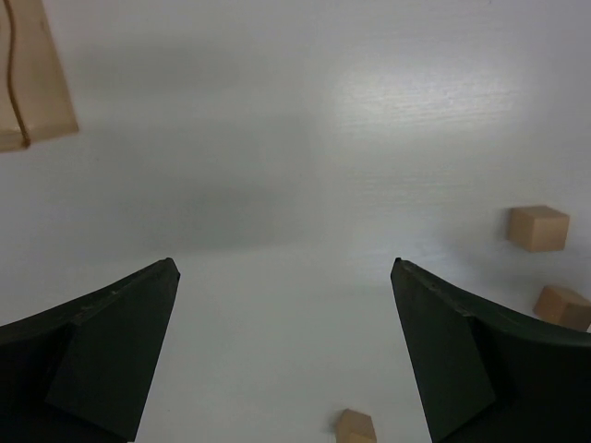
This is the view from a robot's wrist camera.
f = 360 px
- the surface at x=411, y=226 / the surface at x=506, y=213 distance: 82mm
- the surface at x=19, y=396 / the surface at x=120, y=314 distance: 37mm
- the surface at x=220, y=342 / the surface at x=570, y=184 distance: 338mm
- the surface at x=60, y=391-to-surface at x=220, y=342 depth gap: 264mm
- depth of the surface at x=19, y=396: 65mm
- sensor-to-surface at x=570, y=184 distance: 300mm
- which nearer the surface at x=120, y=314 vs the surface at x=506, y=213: The surface at x=120, y=314
